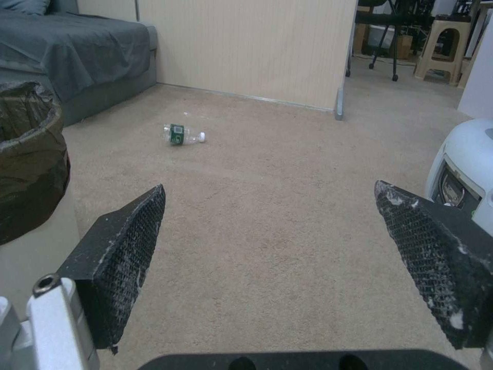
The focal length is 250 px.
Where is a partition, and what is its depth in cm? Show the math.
Location: (246, 46)
Opposite edges: (156, 54), (346, 54)
Apparent size = 346 - 156 = 190 px
Physical size ≈ 111.8 cm
Depth = focal length · physical size / apparent size = 250 · 111.8 / 190 = 147.1 cm
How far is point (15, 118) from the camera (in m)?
0.474
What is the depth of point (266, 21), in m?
1.321
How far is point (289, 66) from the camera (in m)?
1.382
